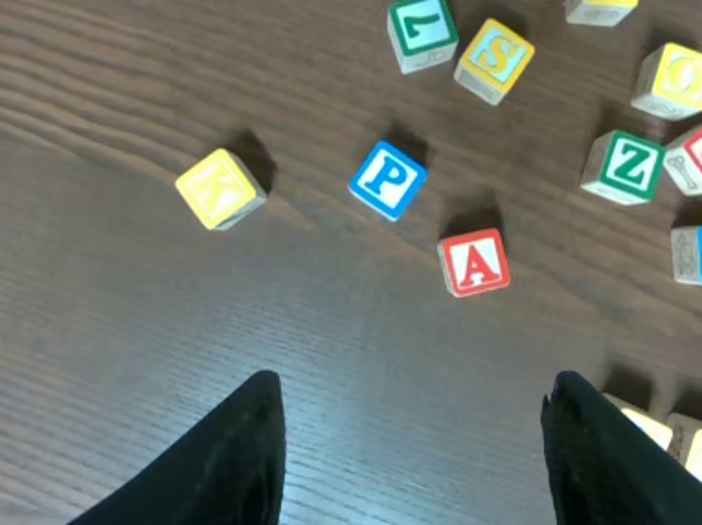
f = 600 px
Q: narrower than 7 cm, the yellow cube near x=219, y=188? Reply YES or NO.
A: YES
